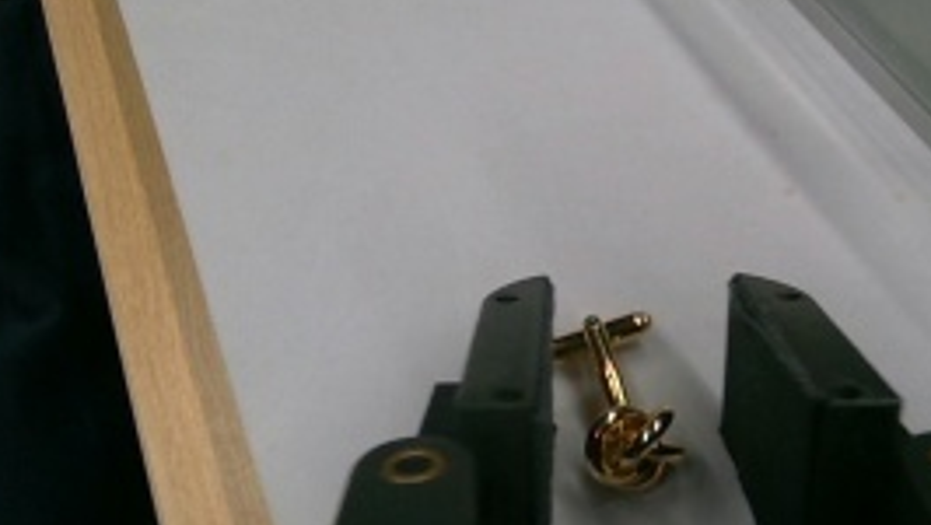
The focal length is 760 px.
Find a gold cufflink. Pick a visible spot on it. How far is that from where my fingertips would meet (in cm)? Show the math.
Where the fingertips would meet: pixel (636, 331), depth ≈ 11.2 cm
Gold cufflink: pixel (631, 456), depth ≈ 10.3 cm
Ahead = object depth − fingertip depth = 10.3 − 11.2 = -0.9 cm
Right of the fingertips ≈ -0.1 cm
Down from the fingertips ≈ 1.7 cm
Straight-line distance = √(ahead² + right² + down²) = √((-0.9)² + (-0.1)² + 1.7²) = 1.9 cm
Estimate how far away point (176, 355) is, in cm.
12.0
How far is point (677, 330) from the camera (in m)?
0.118
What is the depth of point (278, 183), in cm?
13.4
